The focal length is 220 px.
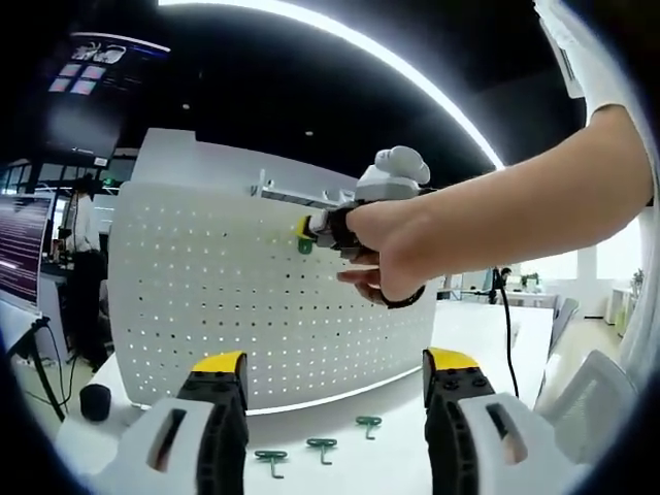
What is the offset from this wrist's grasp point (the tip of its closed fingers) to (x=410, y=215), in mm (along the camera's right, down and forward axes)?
(56, -76, 18)

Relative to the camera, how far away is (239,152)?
2599 mm

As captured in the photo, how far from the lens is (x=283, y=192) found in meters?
2.311

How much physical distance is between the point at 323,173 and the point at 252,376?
328.7 cm

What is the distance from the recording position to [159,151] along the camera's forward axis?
189.6 cm

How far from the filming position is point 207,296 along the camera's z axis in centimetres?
27.1

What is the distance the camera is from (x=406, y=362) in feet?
1.610

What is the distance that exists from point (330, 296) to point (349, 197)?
2688mm

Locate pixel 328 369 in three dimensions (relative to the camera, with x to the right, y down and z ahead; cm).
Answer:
(-0.9, 22.3, 37.0)

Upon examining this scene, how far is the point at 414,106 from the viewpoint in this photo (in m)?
1.971

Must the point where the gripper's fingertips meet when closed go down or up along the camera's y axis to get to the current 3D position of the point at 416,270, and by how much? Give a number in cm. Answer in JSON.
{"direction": "up", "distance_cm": 3.7}

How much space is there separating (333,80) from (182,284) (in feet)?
7.516

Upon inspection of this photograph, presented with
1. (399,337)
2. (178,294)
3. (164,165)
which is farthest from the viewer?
(164,165)

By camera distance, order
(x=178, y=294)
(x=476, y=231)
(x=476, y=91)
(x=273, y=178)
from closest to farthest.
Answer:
1. (x=476, y=231)
2. (x=178, y=294)
3. (x=476, y=91)
4. (x=273, y=178)

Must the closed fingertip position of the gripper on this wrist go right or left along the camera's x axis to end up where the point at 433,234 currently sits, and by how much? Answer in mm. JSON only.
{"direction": "right", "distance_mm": 67}

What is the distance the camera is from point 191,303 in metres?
0.257

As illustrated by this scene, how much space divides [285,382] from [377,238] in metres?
0.307

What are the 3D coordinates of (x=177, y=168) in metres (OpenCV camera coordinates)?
(-1.940, -1.038, 2.072)

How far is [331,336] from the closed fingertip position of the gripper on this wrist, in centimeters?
27.1

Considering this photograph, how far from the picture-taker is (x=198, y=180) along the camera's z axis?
90.45 inches

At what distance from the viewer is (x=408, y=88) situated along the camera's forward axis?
5.606 feet

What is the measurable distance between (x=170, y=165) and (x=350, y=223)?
2.925 meters

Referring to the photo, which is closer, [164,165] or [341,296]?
[341,296]

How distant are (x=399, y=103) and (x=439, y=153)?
119.2 cm

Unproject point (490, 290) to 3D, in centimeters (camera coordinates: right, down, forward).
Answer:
(167.5, 41.1, 186.0)

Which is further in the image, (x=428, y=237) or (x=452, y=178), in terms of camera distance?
(x=452, y=178)

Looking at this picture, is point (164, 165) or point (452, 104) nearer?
point (452, 104)
